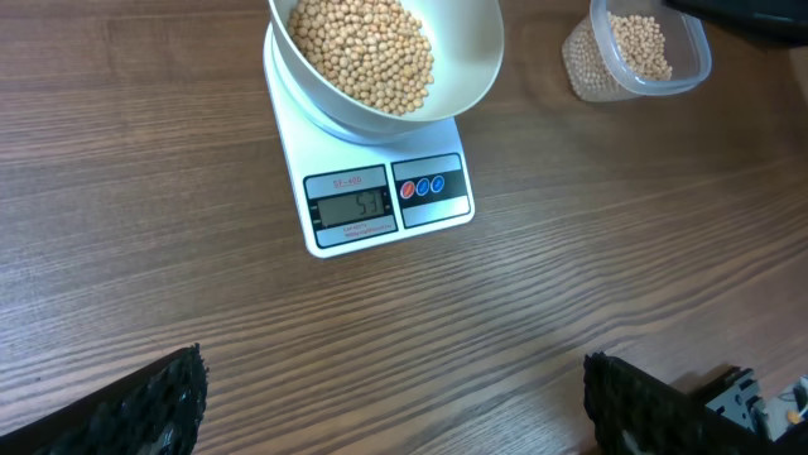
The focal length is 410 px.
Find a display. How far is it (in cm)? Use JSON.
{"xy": [360, 206], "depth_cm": 31.9}
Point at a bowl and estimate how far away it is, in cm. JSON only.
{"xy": [463, 29], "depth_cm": 32.2}
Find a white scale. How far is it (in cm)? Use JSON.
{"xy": [383, 194], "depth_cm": 32.8}
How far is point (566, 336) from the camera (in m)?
0.40
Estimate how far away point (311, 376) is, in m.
0.30
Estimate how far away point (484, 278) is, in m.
0.37
